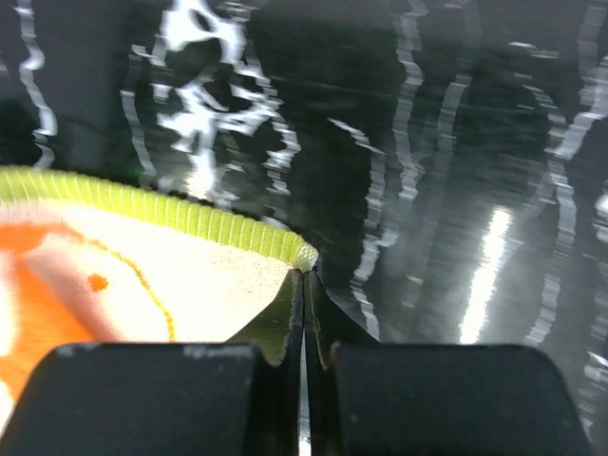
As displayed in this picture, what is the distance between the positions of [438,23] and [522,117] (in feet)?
0.153

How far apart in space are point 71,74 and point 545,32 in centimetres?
17.3

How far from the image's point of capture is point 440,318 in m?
0.159

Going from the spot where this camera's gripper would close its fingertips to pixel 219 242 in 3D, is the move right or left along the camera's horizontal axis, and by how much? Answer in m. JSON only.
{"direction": "left", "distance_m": 0.034}

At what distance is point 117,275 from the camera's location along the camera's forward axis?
0.157 meters

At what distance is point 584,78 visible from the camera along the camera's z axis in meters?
0.134

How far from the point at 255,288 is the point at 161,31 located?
0.103 metres

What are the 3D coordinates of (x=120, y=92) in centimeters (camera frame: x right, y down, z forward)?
(-7.1, -5.3, 13.9)

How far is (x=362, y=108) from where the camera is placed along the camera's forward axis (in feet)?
0.454

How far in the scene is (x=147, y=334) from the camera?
0.534 feet

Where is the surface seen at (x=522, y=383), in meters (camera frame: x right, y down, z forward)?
(0.019, 0.013, 0.032)

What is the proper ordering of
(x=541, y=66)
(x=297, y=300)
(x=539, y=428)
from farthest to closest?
(x=541, y=66), (x=297, y=300), (x=539, y=428)

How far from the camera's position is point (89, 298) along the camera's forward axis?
0.519ft

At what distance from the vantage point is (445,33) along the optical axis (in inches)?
5.17

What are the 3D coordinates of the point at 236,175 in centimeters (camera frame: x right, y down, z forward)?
(-2.8, -2.2, 14.6)

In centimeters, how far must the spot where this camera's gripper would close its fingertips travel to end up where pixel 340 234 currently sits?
2.4

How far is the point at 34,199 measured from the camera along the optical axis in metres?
0.148

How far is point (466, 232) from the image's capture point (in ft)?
0.489

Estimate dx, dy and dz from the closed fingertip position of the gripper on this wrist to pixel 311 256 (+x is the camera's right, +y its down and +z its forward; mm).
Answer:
(3, -9, 1)

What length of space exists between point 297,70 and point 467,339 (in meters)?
0.131

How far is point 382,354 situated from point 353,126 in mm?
118

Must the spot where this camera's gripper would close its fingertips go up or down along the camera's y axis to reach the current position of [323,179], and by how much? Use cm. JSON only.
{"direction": "up", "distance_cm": 4.0}

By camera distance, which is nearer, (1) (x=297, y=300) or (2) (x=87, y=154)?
(1) (x=297, y=300)

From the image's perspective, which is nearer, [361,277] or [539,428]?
[539,428]

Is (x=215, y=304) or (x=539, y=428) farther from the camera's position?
(x=215, y=304)

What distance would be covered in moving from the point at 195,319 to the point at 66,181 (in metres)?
0.076

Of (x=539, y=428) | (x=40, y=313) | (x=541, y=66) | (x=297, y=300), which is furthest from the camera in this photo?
(x=40, y=313)
